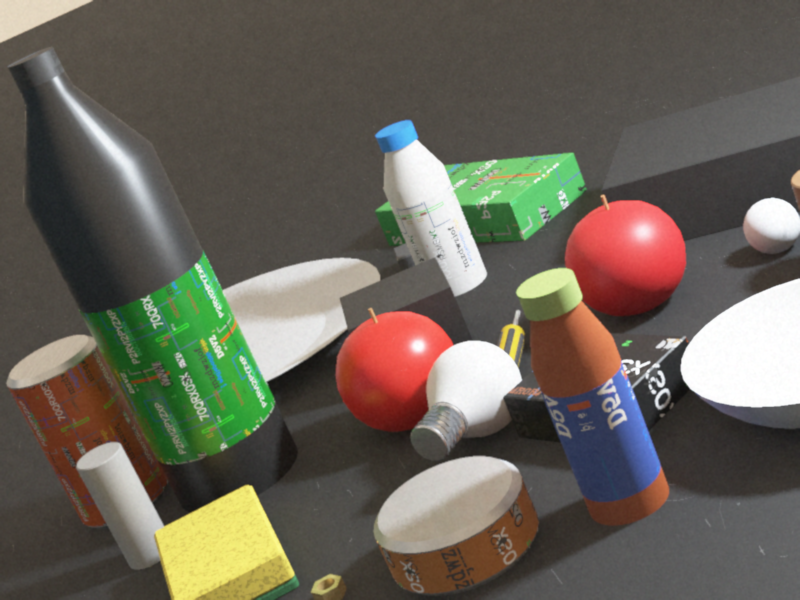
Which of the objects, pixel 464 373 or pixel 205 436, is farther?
pixel 205 436

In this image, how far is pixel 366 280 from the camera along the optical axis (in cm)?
116.8

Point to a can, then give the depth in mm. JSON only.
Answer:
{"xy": [456, 526], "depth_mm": 721}

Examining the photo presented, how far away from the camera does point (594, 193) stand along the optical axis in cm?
120.1

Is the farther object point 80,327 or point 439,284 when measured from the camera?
point 80,327

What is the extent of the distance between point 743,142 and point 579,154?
320mm

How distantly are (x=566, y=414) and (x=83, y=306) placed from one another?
13.35 inches

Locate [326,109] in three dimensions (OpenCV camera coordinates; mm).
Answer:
(-100, -260, 1924)

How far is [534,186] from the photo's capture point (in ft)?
3.836

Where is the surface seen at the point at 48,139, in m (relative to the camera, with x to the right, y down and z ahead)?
(-0.213, -0.097, 0.852)

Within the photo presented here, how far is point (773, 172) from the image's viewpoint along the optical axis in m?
0.992

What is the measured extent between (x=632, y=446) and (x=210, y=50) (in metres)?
2.285

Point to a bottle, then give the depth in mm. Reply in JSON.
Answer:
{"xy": [428, 208], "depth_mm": 1084}

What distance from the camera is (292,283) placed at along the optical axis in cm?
125.2

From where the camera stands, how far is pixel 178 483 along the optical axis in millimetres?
931

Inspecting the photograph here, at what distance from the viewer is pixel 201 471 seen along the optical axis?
0.916m

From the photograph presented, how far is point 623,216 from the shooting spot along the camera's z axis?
920 mm

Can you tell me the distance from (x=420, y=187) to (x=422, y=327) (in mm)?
204

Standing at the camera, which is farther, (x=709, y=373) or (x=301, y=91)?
(x=301, y=91)
